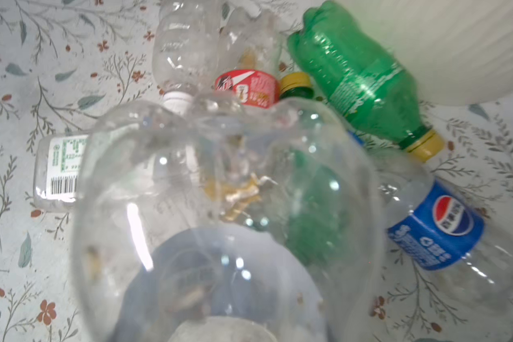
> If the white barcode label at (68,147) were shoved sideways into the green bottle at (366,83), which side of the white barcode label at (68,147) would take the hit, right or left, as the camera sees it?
right
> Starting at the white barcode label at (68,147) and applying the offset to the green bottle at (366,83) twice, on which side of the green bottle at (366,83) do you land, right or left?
right
